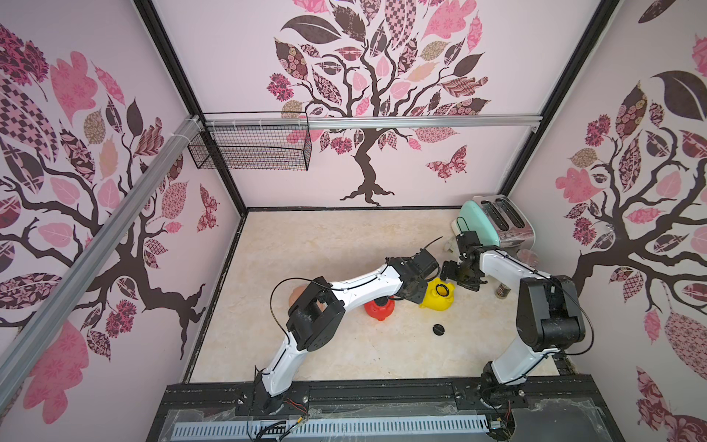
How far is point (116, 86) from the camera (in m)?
0.625
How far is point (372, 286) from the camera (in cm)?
57.9
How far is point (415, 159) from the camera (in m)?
1.105
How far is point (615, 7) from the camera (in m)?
0.700
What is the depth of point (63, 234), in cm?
51.6
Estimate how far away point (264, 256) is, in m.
1.068
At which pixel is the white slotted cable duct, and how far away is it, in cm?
(288, 428), 70.3 cm
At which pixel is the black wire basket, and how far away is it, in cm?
(226, 141), 96.7 cm
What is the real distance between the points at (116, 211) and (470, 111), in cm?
107.8
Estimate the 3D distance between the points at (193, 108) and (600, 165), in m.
1.244
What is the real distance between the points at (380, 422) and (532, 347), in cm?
45.7
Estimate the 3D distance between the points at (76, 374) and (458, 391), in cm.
88.9
